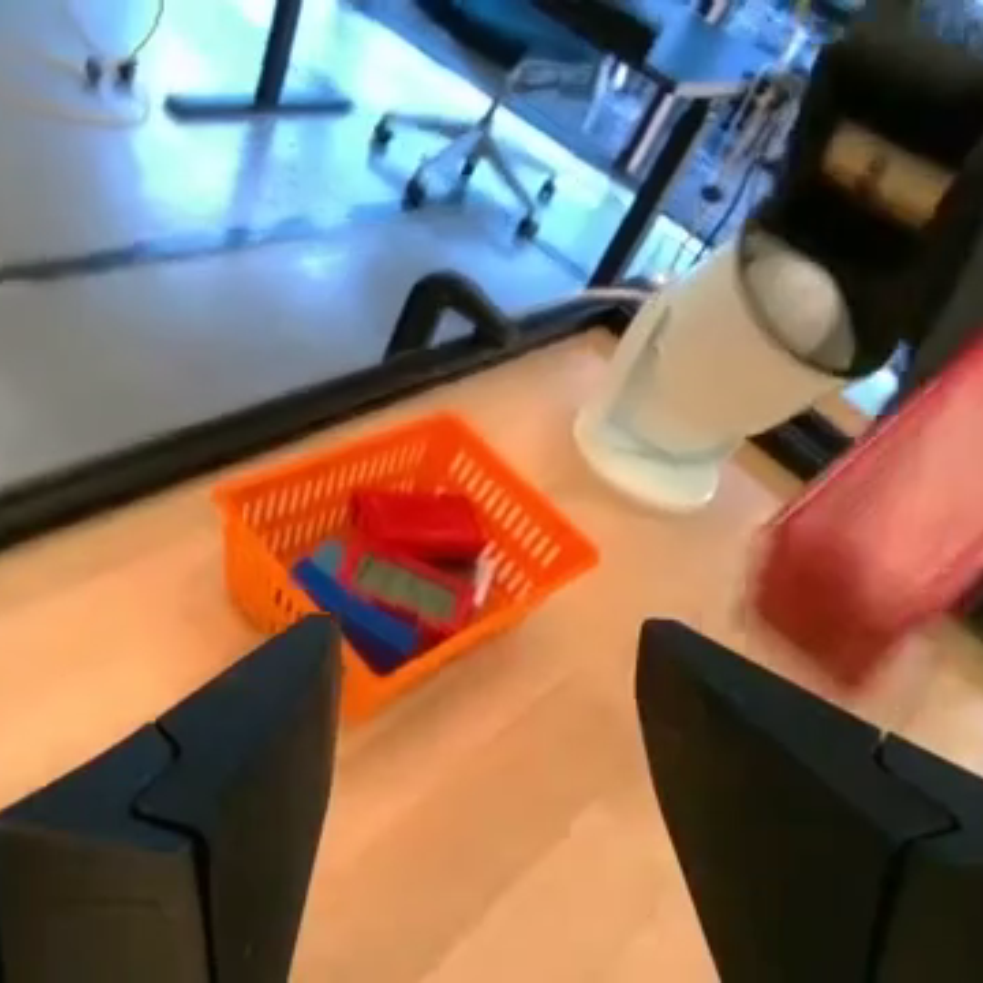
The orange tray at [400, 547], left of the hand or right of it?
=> left
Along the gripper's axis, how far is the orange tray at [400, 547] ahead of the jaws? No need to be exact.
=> 29 cm
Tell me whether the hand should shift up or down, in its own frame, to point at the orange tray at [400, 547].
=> down
